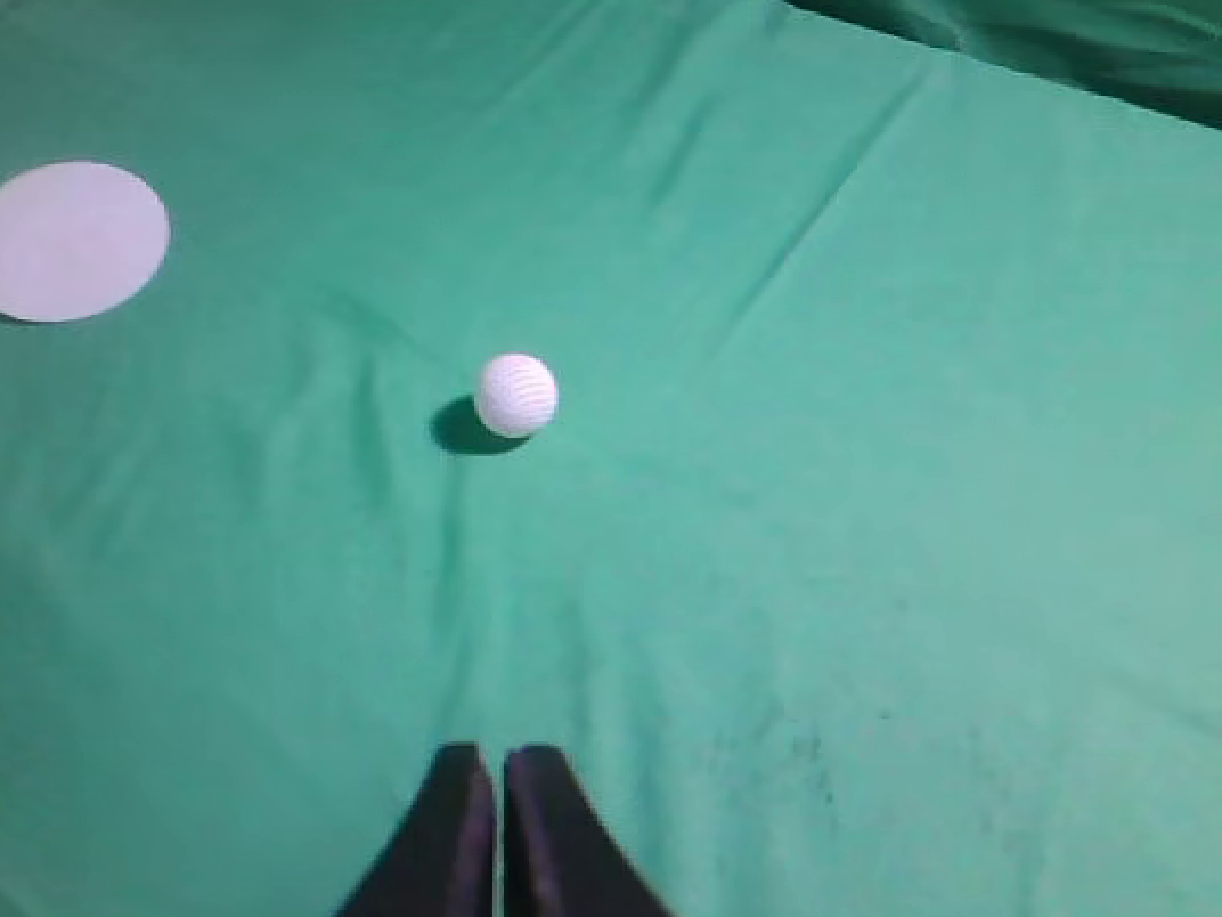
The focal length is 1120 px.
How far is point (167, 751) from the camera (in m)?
0.473
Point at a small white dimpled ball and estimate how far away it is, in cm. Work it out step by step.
Position in the image: (516, 398)
Endpoints: (475, 395), (557, 395)
Size in the image = 557 - 475 = 82 px
Real size ≈ 3.9 cm
Depth = focal length · real size / size in the image = 1120 · 3.9 / 82 = 53.3 cm
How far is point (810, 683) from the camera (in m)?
0.466
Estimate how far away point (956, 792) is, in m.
0.432
